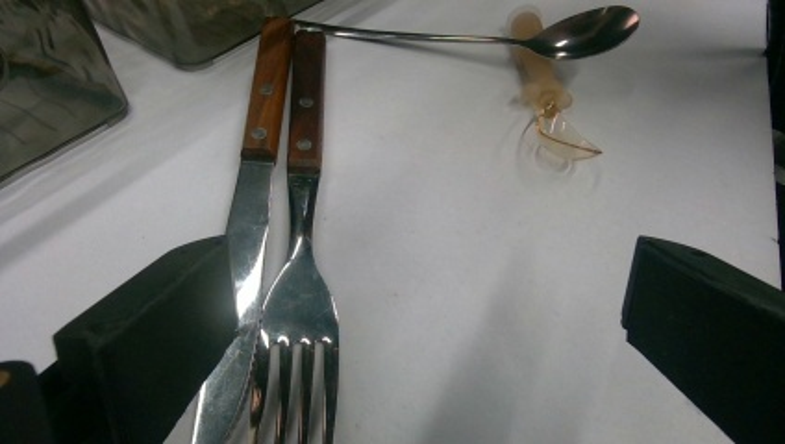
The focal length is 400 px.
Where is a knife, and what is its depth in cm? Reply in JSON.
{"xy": [224, 389], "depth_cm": 11.1}
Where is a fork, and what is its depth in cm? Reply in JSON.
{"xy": [299, 326], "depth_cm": 12.3}
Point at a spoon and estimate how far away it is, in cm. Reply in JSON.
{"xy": [589, 32], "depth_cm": 19.8}
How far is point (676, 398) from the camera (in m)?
0.128
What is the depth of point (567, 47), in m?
0.204
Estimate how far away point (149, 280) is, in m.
0.066
